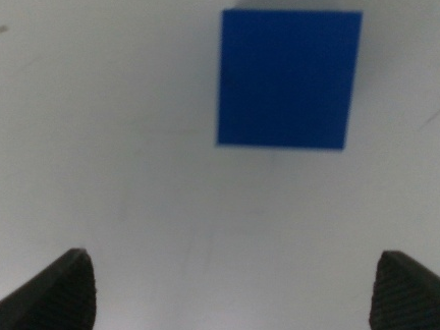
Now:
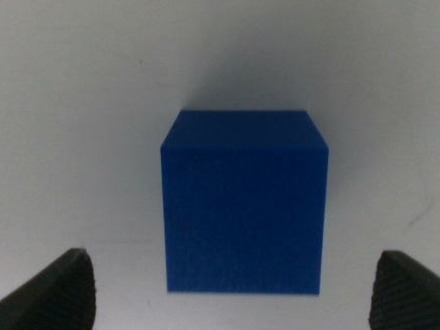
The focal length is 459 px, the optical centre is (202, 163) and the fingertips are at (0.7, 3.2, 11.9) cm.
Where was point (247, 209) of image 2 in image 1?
[289, 67]
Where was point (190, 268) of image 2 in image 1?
[238, 119]
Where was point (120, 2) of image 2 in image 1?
out of view
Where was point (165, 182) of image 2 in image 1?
[222, 44]
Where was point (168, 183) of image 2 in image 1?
[224, 44]
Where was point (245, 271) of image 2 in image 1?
[284, 123]
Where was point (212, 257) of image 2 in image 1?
[256, 109]
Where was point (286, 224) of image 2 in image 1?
[321, 81]
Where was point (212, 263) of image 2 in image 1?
[256, 115]
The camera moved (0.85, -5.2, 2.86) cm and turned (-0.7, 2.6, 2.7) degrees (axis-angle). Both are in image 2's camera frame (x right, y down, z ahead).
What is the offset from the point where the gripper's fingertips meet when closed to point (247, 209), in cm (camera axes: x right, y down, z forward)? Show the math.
Same point in image 1: (289, 67)
Lens distortion: small
With the camera's turn undone = (289, 67) rotated by (0.7, -2.6, -2.7) degrees = (263, 58)
Parallax in y = 58 − 209 = -151 px
Pixels from centre = 58 − 163 = -105 px
Depth = (focal length × move down − pixels from centre × move ahead) ÷ parallax = (459 × (-5.2) − (-105) × 2.86) ÷ (-151) = (-2386.8 − (-300.3)) ÷ (-151) = -2086.5 ÷ (-151) = 13.8 cm
Right of the camera = (x − centre x) × depth ÷ focal length = (247 − 202) × 13.8 ÷ 459 = 1.4 cm
Down from the camera = (y − centre y) × depth ÷ focal length = (209 − 163) × 13.8 ÷ 459 = 1.4 cm
Offset = (right, down, depth) − fingertips = (1.4, 1.4, 13.8) − (0.7, 3.2, 11.9) = (0.7, -1.8, 1.9) cm
Would the fingertips close on that exact spot? no
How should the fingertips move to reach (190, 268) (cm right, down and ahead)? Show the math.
Same point in image 1: (238, 119)
Lens distortion: small
With the camera's turn undone = (238, 119) rotated by (0.7, -2.6, -2.7) degrees = (215, 112)
Parallax in y = 112 − 268 = -156 px
Pixels from centre = 112 − 163 = -51 px
Depth = (focal length × move down − pixels from centre × move ahead) ÷ parallax = (459 × (-5.2) − (-51) × 2.86) ÷ (-156) = (-2386.8 − (-145.86)) ÷ (-156) = -2240.94 ÷ (-156) = 14.4 cm
Right of the camera = (x − centre x) × depth ÷ focal length = (190 − 202) × 14.4 ÷ 459 = -0.4 cm
Down from the camera = (y − centre y) × depth ÷ focal length = (268 − 163) × 14.4 ÷ 459 = 3.3 cm
Offset = (right, down, depth) − fingertips = (-0.4, 3.3, 14.4) − (0.7, 3.2, 11.9) = (-1.1, 0.1, 2.5) cm
Would the fingertips close on that exact spot? no
